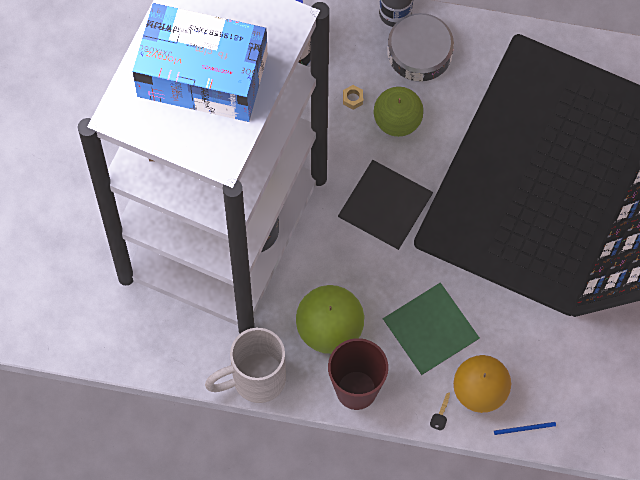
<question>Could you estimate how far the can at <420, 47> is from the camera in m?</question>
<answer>around 2.7 metres</answer>
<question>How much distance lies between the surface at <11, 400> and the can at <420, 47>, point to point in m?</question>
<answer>around 1.1 metres</answer>
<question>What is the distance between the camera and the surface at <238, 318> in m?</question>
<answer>around 2.6 metres</answer>
